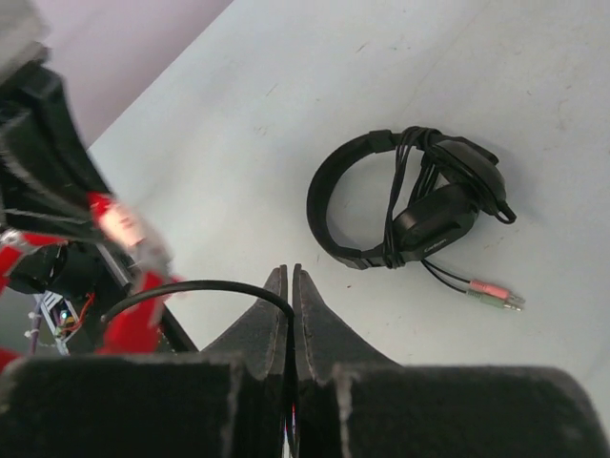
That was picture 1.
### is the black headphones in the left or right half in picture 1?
Right.

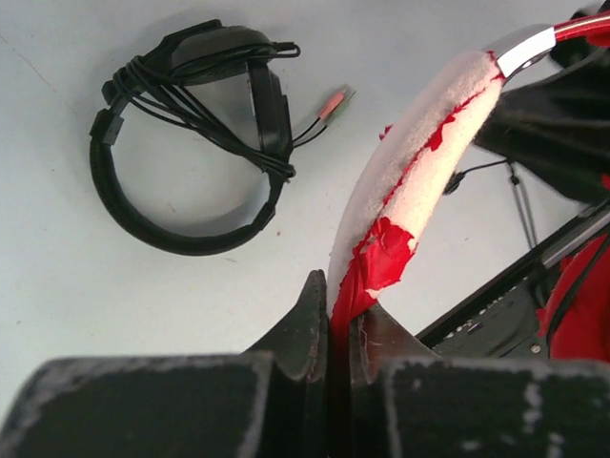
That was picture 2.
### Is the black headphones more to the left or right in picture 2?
Left.

